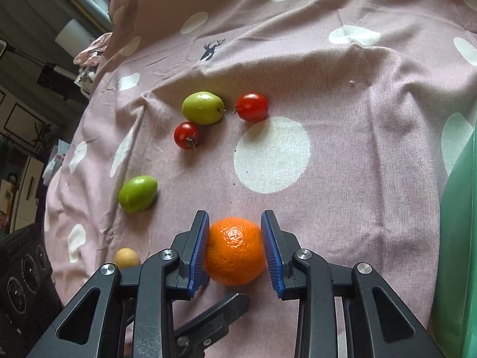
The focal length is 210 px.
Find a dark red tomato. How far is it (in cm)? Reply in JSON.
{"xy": [251, 107], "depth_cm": 17.4}
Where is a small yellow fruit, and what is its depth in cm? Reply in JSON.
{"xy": [126, 257], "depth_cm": 16.3}
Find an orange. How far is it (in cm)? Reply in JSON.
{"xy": [235, 258], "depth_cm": 10.6}
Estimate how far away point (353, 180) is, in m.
0.13
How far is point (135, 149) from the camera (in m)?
0.21
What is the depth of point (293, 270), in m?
0.07
